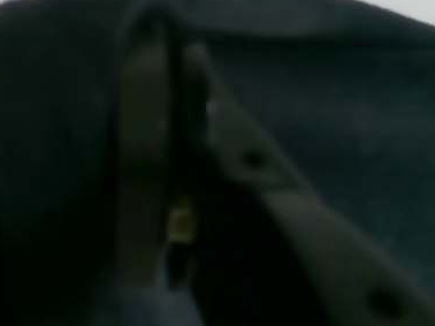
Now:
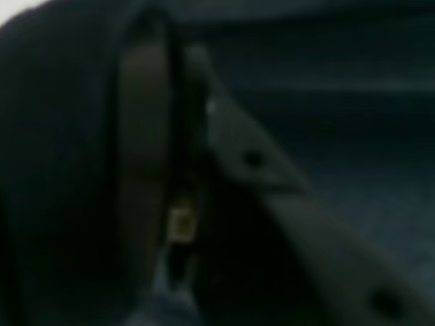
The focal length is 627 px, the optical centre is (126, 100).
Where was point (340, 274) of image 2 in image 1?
on the gripper
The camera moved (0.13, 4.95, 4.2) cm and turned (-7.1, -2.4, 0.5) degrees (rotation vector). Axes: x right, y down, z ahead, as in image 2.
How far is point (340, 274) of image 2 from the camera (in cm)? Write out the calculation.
Match in image 1: it moves with the camera, so can't triangulate
Depth ≈ 6.8 cm
